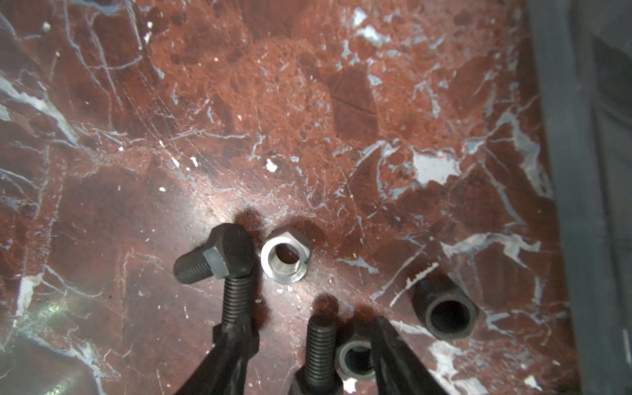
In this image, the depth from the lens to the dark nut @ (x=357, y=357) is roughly 0.116m.
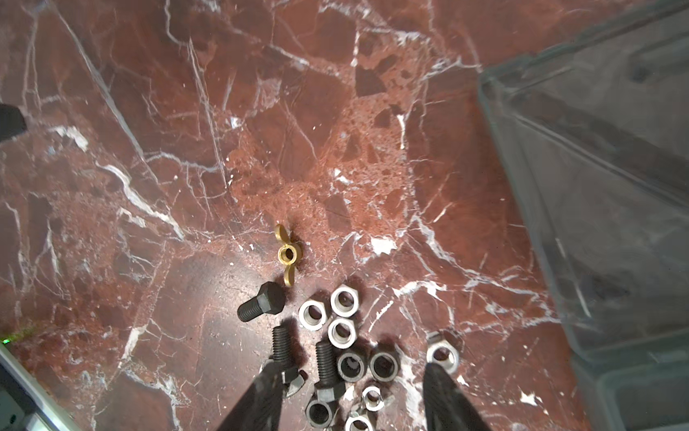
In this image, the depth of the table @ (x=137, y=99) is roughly 0.292m.
